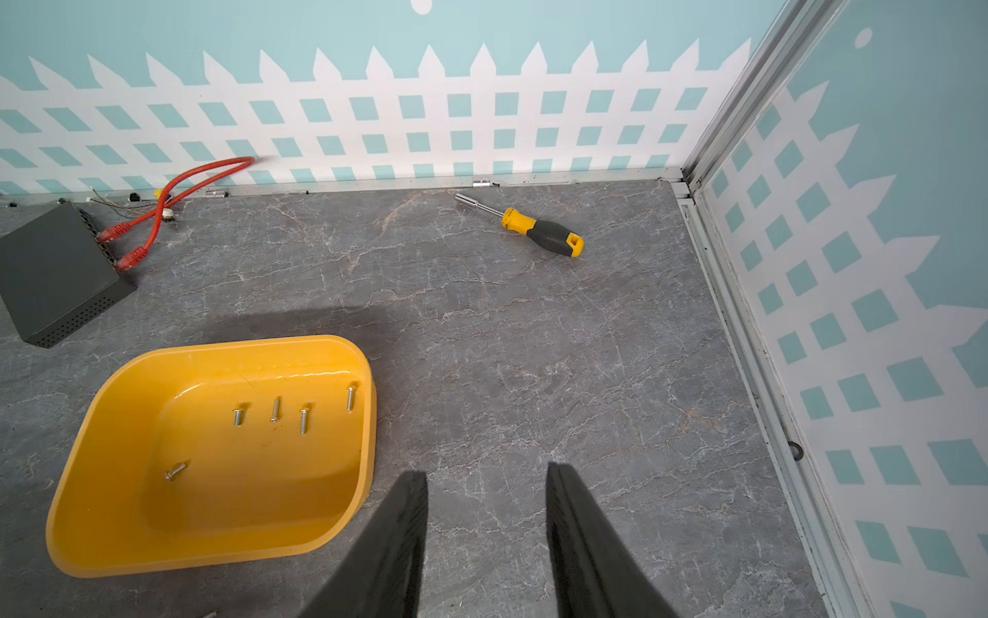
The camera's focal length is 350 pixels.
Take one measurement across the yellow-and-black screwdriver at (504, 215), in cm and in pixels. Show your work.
Real size: about 19.3 cm
Edge pixels: (455, 194), (582, 249)
Size in the image = sqrt((582 - 455)^2 + (249 - 194)^2) = 138 px
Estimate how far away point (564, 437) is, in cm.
36.2
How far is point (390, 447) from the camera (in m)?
0.35
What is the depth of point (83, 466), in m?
0.30
